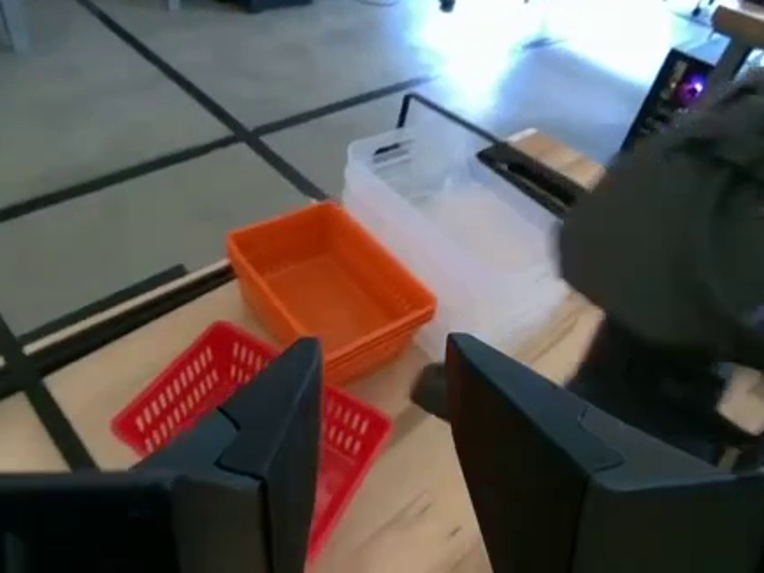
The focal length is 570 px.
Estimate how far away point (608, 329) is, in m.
0.24
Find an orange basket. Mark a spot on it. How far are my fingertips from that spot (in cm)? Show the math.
Where the fingertips would meet: at (383, 361), depth ≈ 11.0 cm
Orange basket: at (331, 290), depth ≈ 52.4 cm
Ahead = object depth − fingertip depth = 52.4 − 11.0 = 41.4 cm
Right of the fingertips ≈ -1.0 cm
Down from the fingertips ≈ 0.7 cm
Total distance = √(ahead² + right² + down²) = √(41.4² + (-1.0)² + 0.7²) = 41.4 cm
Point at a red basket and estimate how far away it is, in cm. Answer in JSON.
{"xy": [225, 355], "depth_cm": 45.3}
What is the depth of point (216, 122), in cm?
243.2
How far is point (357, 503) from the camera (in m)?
0.45
